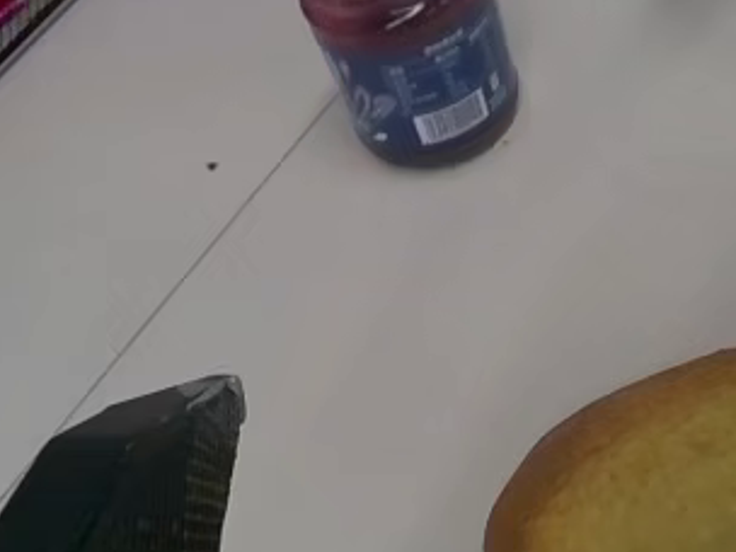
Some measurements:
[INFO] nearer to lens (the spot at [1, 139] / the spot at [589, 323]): spot at [589, 323]
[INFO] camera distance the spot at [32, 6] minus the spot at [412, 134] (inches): 5.9
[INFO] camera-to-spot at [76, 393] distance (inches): 12.2
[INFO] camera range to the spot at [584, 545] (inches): 8.2
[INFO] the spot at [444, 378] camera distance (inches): 10.5
